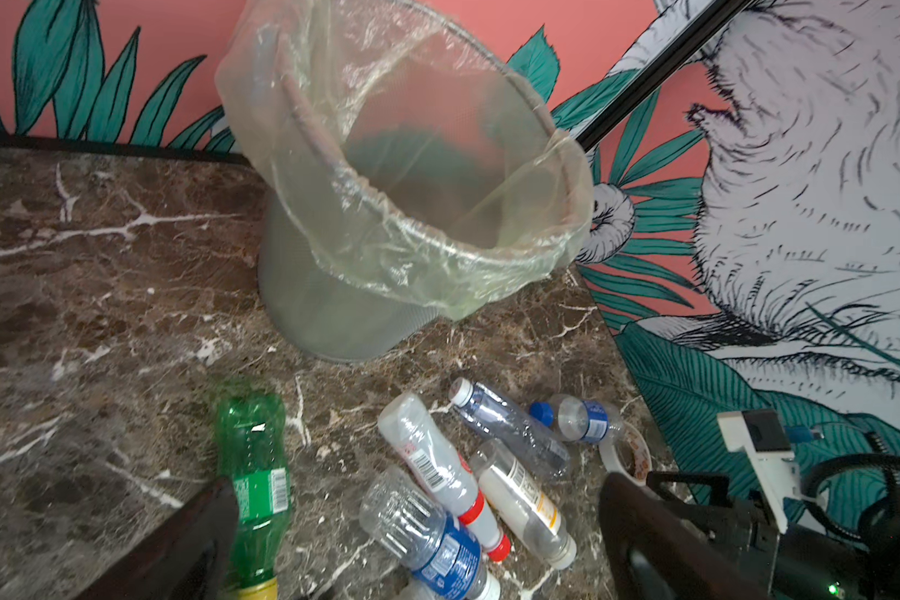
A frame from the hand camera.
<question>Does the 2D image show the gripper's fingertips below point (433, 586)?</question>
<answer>Nope.</answer>
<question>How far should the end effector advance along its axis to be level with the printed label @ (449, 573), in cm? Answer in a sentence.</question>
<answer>Along where the gripper points, the separation between its tips and the printed label @ (449, 573) is 13.9 centimetres.</answer>
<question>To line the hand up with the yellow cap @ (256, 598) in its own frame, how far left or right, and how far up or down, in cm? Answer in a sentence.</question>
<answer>To line the gripper up with the yellow cap @ (256, 598) in its own frame, it should move 12.4 centimetres to the left and 25.4 centimetres down.</answer>
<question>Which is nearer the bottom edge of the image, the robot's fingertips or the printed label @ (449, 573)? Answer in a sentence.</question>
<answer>The printed label @ (449, 573) is closer to the bottom edge than the robot's fingertips.</answer>
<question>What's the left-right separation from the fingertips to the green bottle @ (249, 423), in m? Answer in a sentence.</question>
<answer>The lateral move that lines the hand up with the green bottle @ (249, 423) is 0.147 metres to the left.</answer>
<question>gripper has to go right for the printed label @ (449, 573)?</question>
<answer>Yep.</answer>
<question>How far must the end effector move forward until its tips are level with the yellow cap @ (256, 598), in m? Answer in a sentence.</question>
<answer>Ignoring sideways offset, the yellow cap @ (256, 598) is ahead of the fingertips along the gripper's pointing direction by 0.097 metres.</answer>
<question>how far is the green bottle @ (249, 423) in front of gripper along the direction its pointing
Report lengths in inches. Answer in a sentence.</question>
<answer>Projected onto the approach axis, the distance from the fingertips to the green bottle @ (249, 423) comes to 7.3 inches.</answer>
